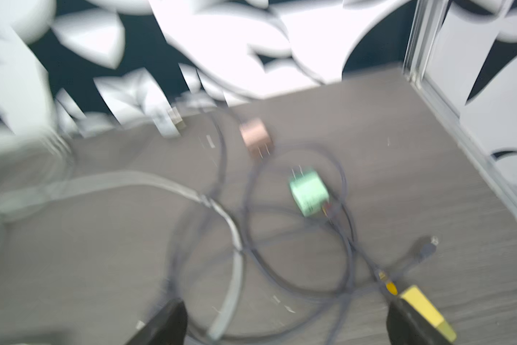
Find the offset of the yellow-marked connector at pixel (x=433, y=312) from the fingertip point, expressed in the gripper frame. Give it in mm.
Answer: 126 mm right, 116 mm down and 81 mm forward to reach the yellow-marked connector at pixel (x=433, y=312).
